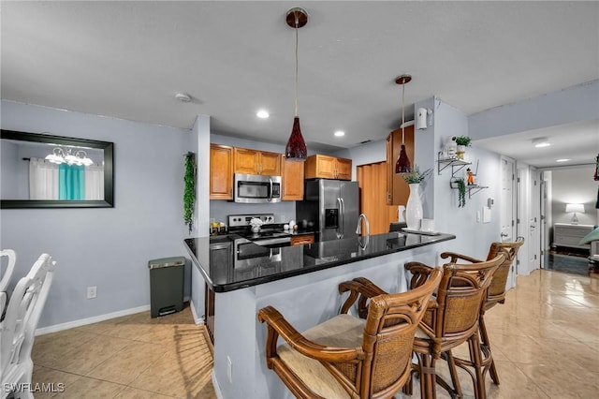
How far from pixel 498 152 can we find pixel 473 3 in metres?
2.85

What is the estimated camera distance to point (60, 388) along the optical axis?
185 centimetres

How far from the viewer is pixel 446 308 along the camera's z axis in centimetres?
135

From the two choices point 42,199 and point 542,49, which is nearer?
point 542,49

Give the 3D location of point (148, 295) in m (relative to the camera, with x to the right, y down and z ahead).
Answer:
(-2.00, 1.27, 3.20)

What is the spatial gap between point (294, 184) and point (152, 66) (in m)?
2.70

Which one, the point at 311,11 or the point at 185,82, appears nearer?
the point at 311,11

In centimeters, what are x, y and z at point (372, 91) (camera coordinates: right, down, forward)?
(67, -100, 224)

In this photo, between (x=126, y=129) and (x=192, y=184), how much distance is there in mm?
1101

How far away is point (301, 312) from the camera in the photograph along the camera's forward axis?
1.36 metres

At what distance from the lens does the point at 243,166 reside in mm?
3678

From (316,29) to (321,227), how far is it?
9.76 ft

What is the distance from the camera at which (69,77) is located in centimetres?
200

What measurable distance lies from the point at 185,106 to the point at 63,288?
2.47m

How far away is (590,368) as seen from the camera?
2025mm

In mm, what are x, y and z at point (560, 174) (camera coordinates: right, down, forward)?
(7376, -702, 6855)

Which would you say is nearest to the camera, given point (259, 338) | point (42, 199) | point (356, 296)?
point (259, 338)

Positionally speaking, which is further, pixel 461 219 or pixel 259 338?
pixel 461 219

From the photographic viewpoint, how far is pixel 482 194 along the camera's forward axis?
3.06 m

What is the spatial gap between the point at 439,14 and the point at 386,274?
65.7 inches

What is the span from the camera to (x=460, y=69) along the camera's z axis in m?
1.86

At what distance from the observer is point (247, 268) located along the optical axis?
1147 millimetres

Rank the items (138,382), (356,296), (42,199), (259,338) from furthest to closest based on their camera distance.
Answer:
1. (42,199)
2. (138,382)
3. (356,296)
4. (259,338)
